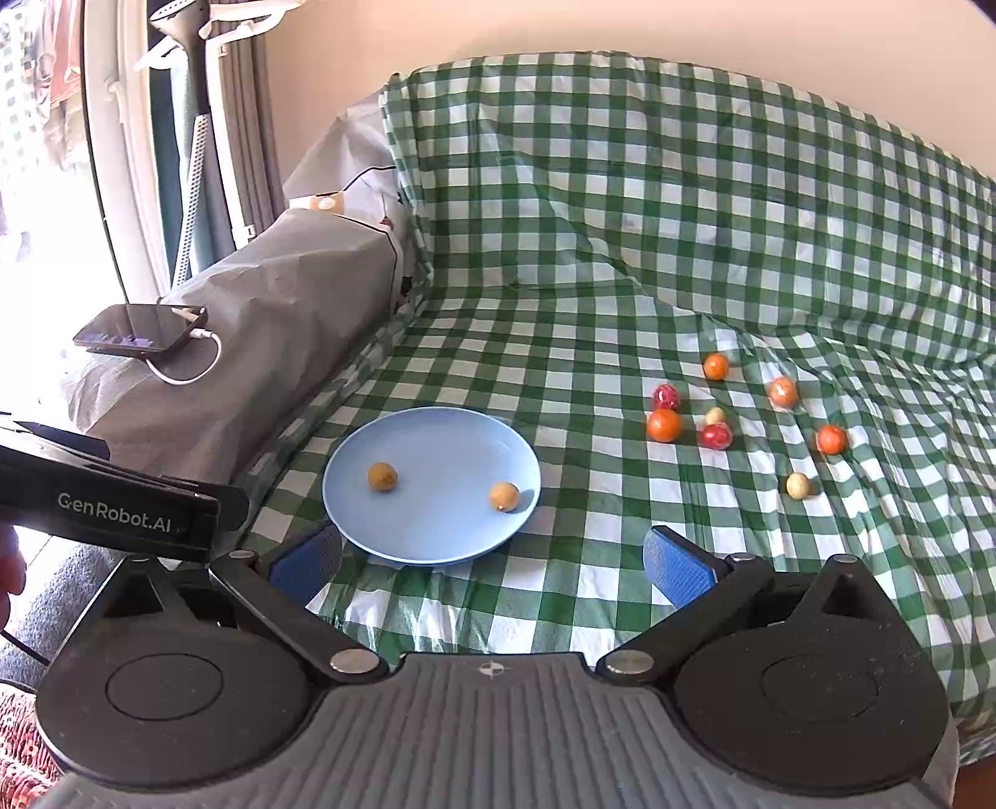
Mirror this picture across its horizontal midline: is the phone @ (126, 330) now right or left of centre?
left

Which direction word would guide someone correctly about where the tan round fruit @ (381, 476) is relative to the phone @ (126, 330), right or left?
right

